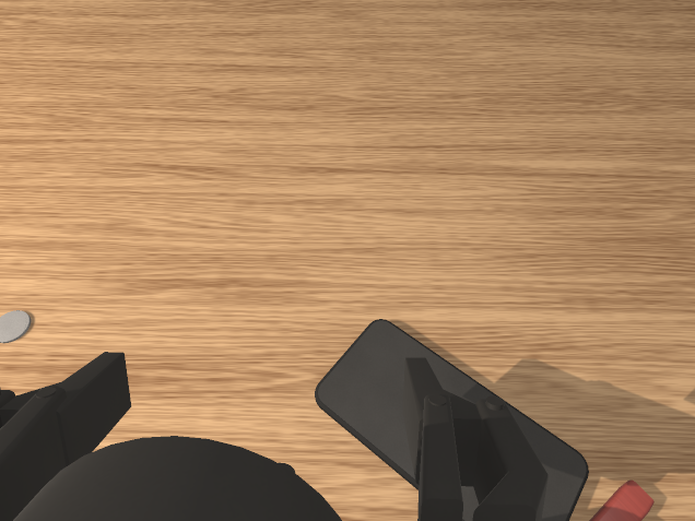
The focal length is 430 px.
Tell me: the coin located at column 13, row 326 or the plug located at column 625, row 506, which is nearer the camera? It's the plug.
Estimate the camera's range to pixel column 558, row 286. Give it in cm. Pixel column 558, row 286 sits about 30.0 centimeters away.
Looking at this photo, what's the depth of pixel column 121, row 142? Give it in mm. Depth: 387 millimeters.
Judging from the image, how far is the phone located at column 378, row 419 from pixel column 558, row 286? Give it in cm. Around 15.9 centimeters.
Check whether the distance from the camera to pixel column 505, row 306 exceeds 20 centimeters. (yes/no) yes
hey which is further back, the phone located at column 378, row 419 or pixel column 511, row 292 It would be pixel column 511, row 292.
